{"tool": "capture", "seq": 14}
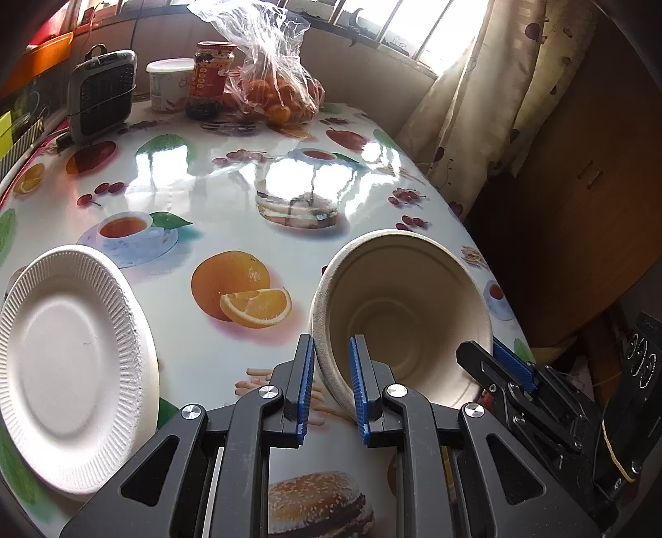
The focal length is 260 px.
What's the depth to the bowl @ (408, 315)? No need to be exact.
19 cm
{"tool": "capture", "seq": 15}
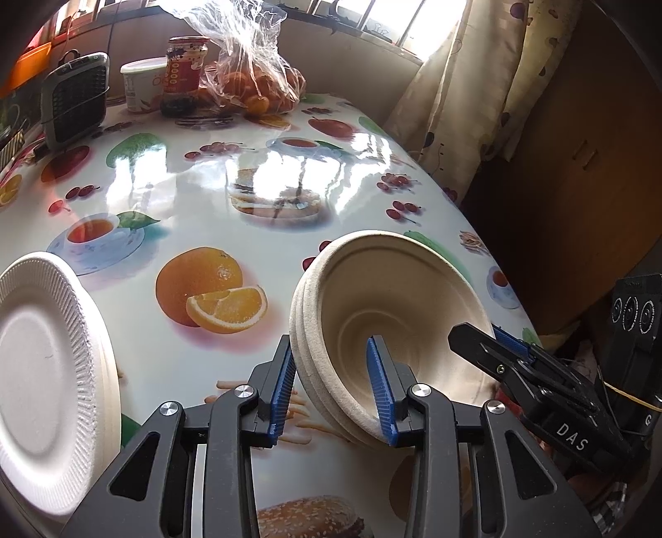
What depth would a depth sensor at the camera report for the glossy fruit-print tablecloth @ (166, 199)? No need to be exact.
19 cm
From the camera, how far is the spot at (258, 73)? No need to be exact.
30 cm
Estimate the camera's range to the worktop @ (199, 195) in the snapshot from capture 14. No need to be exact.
23 cm
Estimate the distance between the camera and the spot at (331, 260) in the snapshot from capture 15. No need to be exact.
13 cm
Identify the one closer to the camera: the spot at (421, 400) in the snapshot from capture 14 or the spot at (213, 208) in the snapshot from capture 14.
The spot at (421, 400) in the snapshot from capture 14
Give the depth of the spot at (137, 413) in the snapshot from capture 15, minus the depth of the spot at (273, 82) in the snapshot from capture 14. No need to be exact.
-23 cm
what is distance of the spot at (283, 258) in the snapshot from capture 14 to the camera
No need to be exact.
22 cm
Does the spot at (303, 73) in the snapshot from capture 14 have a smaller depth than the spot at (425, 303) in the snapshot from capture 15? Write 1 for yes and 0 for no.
0
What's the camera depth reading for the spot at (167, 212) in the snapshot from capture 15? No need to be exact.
18 cm
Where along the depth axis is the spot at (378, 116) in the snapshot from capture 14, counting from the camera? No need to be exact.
65 cm
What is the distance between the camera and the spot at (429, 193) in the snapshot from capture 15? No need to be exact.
35 cm
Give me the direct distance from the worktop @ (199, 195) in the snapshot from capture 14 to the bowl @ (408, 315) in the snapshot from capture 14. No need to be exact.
23 cm
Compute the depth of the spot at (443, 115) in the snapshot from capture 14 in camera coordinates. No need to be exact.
58 cm
